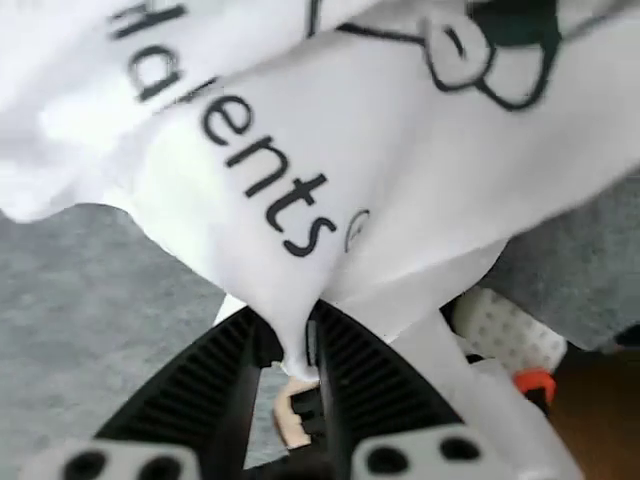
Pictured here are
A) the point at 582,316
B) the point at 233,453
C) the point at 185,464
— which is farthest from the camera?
the point at 582,316

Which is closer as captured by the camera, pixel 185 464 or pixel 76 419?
pixel 185 464

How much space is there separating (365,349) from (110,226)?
11.6 centimetres

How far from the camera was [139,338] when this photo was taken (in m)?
0.202

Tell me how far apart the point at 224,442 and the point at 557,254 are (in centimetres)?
17.3

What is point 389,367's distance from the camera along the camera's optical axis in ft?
0.322

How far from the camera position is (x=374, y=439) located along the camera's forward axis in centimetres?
7.6

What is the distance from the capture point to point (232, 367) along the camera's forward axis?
3.95 inches

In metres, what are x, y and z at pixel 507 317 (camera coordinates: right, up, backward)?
(0.092, -0.038, -0.211)

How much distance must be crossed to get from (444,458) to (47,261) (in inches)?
6.50

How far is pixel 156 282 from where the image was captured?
0.189 metres

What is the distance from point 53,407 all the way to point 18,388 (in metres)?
0.018

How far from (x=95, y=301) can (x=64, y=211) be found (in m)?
0.042

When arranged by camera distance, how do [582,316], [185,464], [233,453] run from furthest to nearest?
1. [582,316]
2. [233,453]
3. [185,464]

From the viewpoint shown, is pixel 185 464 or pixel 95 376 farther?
pixel 95 376

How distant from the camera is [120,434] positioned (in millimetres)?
80

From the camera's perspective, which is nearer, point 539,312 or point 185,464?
point 185,464

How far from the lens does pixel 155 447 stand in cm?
7.4

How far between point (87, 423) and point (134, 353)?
0.053m

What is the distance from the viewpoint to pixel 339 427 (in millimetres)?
85

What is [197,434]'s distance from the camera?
0.270 feet

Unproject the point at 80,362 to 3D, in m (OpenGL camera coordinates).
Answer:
(-0.103, -0.057, -0.206)

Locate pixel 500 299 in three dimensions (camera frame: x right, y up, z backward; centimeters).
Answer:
(8.7, -2.9, -20.7)
